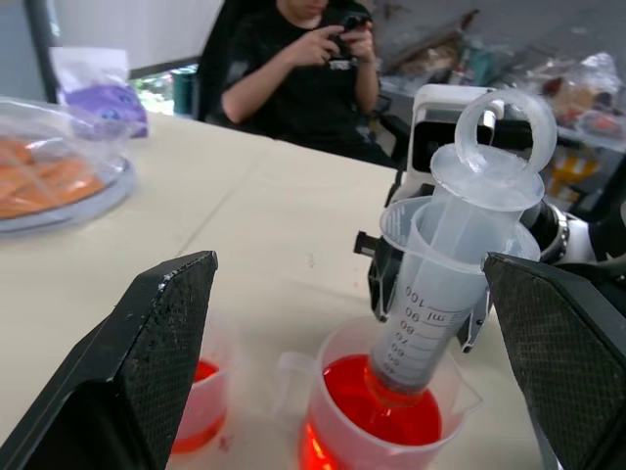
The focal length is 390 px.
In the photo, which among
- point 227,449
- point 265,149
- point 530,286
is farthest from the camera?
point 265,149

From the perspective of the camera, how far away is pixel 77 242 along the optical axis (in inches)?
16.83

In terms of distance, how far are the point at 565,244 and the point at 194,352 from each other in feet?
1.261

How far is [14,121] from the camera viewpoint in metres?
0.425

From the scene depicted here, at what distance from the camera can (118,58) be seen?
622mm

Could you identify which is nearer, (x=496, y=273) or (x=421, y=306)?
(x=496, y=273)

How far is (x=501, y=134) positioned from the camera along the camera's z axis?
206 millimetres

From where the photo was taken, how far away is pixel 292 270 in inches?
17.45

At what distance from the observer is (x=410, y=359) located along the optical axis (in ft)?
0.609

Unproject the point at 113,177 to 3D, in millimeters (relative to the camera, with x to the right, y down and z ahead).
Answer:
(-258, -77, 492)

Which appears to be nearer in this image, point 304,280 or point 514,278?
point 514,278

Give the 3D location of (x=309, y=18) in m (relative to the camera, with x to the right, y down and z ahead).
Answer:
(-0.013, -0.593, 1.033)

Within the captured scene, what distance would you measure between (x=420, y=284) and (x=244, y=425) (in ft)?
0.681

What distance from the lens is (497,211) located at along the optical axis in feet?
0.417

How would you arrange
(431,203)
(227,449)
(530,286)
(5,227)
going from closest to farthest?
1. (530,286)
2. (431,203)
3. (227,449)
4. (5,227)

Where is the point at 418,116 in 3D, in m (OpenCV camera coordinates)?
(0.057, -0.066, 0.210)

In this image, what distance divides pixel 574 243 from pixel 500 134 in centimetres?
22.3

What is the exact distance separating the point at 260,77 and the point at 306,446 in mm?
918

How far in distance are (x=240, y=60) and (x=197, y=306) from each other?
3.490 feet

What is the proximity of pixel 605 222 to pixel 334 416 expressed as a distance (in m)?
0.311

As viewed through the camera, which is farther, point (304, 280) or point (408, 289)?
point (304, 280)

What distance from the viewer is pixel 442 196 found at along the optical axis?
0.464ft

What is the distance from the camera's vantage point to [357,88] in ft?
3.657
